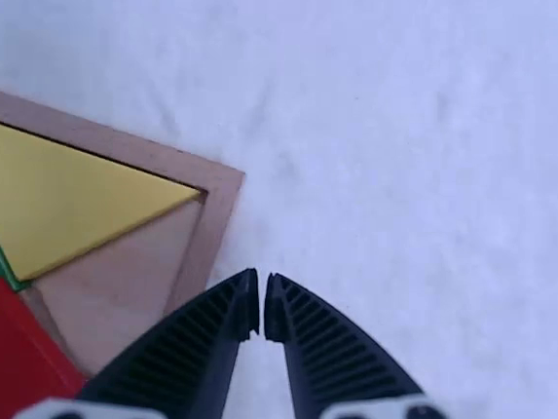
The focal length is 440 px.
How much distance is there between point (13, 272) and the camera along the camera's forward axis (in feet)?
0.49

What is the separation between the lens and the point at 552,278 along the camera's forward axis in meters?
0.15

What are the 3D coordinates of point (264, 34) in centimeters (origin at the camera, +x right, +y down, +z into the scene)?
(-0.5, -6.1, 15.4)

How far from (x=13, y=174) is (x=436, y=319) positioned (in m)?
0.15

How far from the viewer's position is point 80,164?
146mm

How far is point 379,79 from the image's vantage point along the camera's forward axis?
15.2cm

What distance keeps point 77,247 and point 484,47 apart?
0.500 ft

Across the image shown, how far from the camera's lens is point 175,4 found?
0.508 feet

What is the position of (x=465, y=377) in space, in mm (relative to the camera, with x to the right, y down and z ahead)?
(64, 57, 154)

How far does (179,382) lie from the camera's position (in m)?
0.09

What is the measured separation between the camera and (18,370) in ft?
0.47

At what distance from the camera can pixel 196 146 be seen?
6.14 inches

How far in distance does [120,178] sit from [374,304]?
0.10 metres

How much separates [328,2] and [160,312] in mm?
122

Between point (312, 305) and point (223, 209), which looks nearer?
point (312, 305)

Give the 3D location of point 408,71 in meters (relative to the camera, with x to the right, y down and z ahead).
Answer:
(0.044, -0.047, 0.152)

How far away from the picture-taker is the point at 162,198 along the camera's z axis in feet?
0.48

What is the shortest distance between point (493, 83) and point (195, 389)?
0.13 m

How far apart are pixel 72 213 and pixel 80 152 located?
0.068 ft

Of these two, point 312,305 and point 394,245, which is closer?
point 312,305
